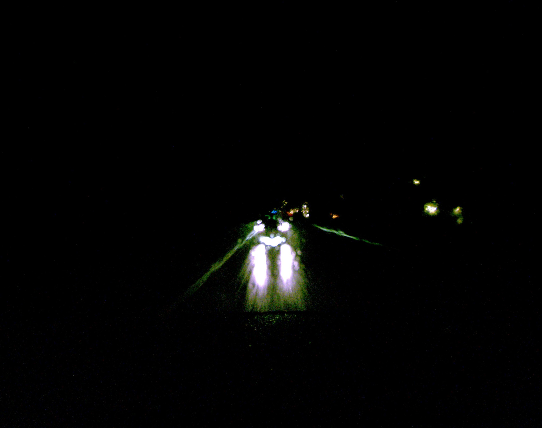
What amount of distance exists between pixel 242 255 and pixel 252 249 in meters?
1.44

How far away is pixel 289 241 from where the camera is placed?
1135 centimetres

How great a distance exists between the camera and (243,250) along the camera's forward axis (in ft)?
29.9

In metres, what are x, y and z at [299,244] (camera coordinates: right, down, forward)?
(1.47, 1.51, 10.23)

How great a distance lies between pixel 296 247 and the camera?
917cm

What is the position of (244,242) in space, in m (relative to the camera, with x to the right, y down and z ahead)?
(-1.58, 1.52, 11.01)

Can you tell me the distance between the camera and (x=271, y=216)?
12367mm

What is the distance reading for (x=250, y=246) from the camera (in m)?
10.3

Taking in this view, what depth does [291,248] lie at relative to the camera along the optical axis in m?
9.11

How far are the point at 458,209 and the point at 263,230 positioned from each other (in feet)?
300

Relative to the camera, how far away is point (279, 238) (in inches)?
420

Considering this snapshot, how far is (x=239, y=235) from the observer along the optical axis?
13.4 metres

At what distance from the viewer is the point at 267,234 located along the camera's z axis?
10.7m

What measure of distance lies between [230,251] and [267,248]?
3003mm

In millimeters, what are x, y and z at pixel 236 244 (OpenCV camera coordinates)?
(-1873, 1477, 9952)
